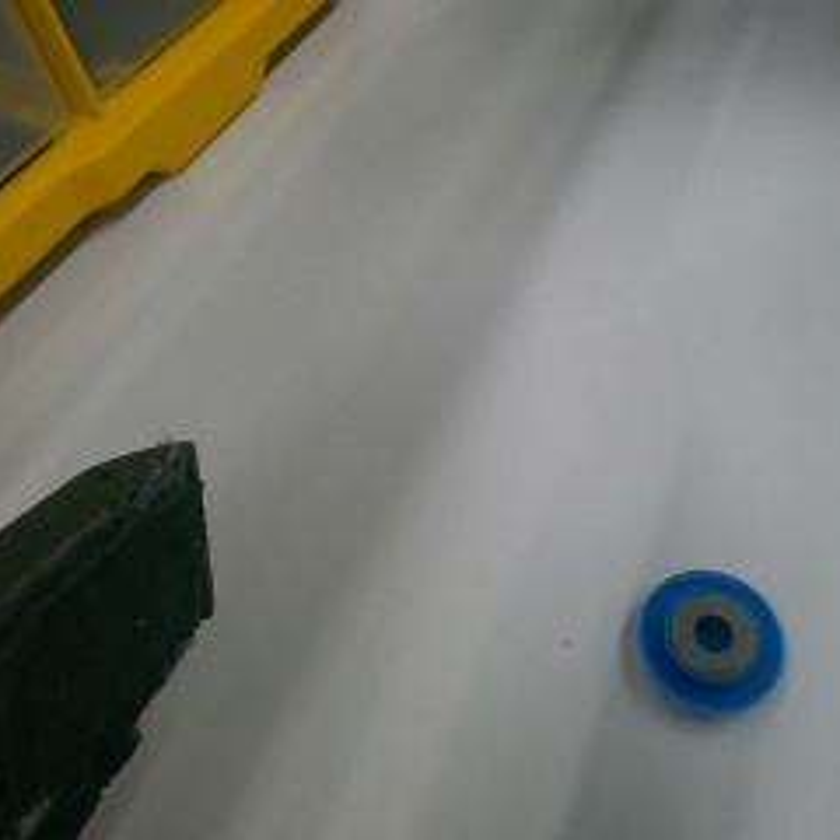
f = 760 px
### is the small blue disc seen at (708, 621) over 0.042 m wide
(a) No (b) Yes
a

